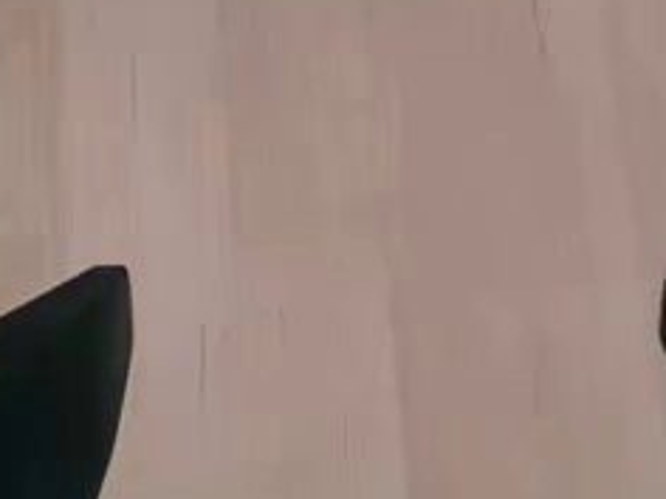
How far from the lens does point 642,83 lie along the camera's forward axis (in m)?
0.326

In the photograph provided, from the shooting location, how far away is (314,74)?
286mm

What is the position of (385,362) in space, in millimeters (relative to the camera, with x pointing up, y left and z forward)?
(-33, -16, 281)

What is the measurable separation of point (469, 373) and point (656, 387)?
0.223 feet

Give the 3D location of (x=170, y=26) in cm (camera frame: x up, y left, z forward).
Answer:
(6.8, 4.9, 27.4)

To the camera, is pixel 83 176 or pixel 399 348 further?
pixel 399 348

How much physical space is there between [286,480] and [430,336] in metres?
0.061

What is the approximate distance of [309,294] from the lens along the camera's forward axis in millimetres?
276

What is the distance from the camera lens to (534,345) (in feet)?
0.975

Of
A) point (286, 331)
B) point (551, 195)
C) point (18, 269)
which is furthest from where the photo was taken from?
point (551, 195)

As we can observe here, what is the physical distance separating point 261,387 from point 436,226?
75mm

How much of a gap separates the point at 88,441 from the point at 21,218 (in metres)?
0.173

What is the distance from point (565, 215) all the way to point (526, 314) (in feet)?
0.121

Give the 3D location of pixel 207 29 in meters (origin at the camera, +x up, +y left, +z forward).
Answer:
(0.068, 0.039, 0.277)

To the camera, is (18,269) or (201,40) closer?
(18,269)

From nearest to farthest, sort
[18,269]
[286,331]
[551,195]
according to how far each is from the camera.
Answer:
[18,269], [286,331], [551,195]

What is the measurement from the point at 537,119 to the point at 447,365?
89mm

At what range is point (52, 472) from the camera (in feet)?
0.280

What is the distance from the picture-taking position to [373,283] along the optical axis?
0.283m

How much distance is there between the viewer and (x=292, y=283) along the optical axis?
0.275 m

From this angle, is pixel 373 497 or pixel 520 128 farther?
pixel 520 128

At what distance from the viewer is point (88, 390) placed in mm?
93

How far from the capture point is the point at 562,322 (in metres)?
0.302
